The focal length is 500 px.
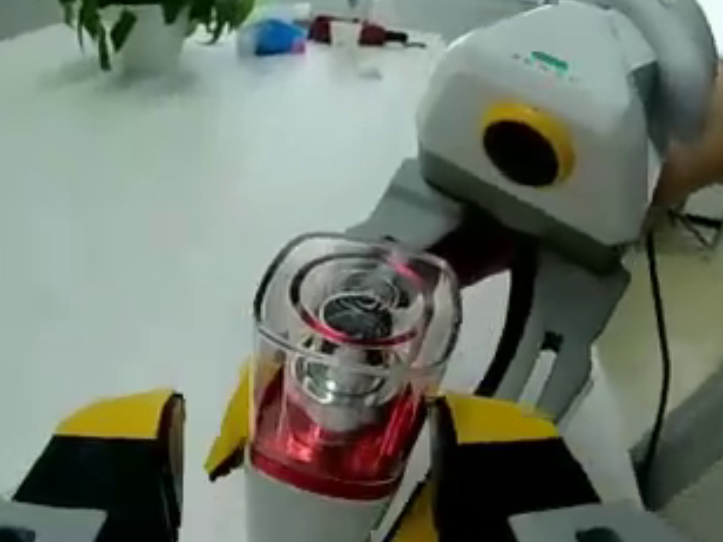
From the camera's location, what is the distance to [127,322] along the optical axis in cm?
30.0

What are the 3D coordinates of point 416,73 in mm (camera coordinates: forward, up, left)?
(1001, 417, -125)

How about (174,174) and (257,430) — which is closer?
(257,430)

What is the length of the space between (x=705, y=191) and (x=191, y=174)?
2.743m

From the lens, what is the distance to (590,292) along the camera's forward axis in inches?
5.85

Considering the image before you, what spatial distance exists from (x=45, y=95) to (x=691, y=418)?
0.862 m

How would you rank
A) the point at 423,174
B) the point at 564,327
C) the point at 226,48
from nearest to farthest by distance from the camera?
the point at 564,327 < the point at 423,174 < the point at 226,48

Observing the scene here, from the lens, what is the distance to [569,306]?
0.149m

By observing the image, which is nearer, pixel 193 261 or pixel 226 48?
pixel 193 261

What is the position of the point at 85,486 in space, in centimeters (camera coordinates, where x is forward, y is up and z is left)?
(7.3, -4.1, 4.7)

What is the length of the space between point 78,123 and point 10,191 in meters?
0.196

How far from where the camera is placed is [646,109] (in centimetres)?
11.1

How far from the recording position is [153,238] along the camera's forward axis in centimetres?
38.2

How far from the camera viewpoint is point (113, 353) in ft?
0.907

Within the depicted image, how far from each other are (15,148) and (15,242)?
212 millimetres

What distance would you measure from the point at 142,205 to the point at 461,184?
13.78 inches

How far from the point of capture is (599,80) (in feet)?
0.332

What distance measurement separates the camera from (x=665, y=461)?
0.810ft

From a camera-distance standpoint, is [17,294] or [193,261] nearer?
[17,294]

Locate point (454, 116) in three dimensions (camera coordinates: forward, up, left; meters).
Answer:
(0.130, 0.042, -0.026)

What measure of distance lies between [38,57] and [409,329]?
3.510 feet

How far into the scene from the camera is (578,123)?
0.341ft

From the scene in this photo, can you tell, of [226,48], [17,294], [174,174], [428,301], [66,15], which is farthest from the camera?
[226,48]
